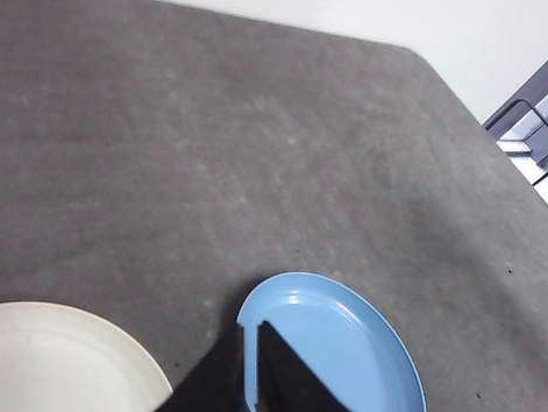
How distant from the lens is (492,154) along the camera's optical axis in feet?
3.363

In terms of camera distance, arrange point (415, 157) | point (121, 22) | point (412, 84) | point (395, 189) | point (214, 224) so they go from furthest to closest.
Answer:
point (412, 84), point (415, 157), point (395, 189), point (121, 22), point (214, 224)

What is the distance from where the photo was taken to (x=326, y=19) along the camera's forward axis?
3.189 feet

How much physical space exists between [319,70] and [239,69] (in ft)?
0.596

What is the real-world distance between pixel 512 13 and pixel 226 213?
990mm

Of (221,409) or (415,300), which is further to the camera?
(415,300)

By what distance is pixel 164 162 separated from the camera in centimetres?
56.3

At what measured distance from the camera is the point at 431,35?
1.157 metres

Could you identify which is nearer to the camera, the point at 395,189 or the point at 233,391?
the point at 233,391

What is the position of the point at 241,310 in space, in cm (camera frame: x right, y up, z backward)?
(-2.8, -9.0, -45.3)

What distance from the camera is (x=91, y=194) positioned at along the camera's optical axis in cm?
48.5

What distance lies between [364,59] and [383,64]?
52 mm

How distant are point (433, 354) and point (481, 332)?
103 millimetres

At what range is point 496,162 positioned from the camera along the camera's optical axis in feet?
3.313

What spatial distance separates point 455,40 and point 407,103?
33.8cm

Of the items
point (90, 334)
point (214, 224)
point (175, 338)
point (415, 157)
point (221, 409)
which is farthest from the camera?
point (415, 157)

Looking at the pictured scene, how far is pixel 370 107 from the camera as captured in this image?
896 millimetres

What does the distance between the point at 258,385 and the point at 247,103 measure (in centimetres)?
63.2

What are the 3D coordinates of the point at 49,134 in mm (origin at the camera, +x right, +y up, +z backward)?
(-217, 69, -505)

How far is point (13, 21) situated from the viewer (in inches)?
22.91

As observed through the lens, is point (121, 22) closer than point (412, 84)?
Yes

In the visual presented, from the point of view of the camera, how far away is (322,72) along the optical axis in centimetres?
89.1

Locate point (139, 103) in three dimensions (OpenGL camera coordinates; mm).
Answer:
(-155, 118, -603)
